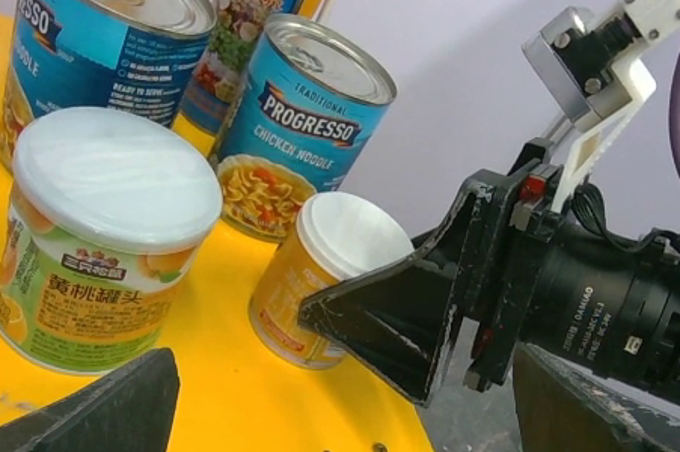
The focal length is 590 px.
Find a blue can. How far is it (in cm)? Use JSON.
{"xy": [314, 100], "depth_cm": 31.2}
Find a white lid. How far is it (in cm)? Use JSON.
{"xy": [112, 175], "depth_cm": 21.2}
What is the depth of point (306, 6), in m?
0.377
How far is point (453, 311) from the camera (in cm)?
22.8
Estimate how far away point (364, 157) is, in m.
0.899
